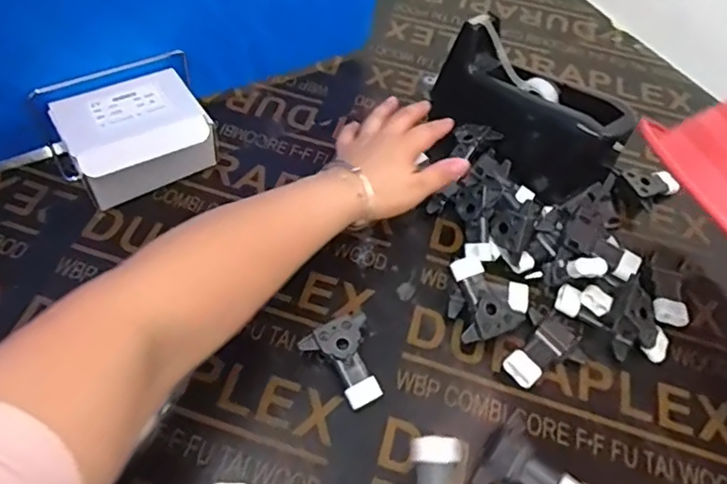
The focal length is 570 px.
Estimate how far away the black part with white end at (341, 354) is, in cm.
43.5
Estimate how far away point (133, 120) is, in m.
0.496
